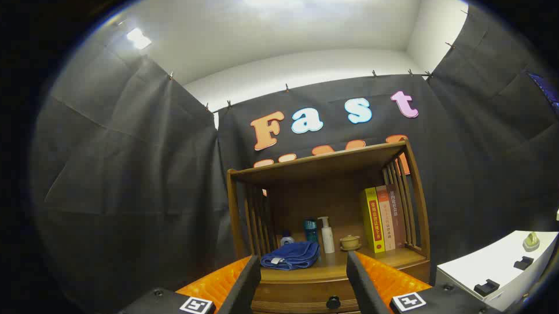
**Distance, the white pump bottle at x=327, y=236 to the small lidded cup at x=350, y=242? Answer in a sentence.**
My estimate is 111 mm.

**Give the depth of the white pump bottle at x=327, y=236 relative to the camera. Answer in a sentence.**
I'd estimate 726 mm.

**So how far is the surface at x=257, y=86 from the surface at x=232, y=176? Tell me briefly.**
Approximately 1570 mm.

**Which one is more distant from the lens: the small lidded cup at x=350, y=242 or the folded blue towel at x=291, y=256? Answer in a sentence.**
The small lidded cup is more distant.

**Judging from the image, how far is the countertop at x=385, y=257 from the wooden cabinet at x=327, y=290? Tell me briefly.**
About 237 mm apart.

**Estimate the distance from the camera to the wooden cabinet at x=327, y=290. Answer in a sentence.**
It's roughly 380 mm from the lens.

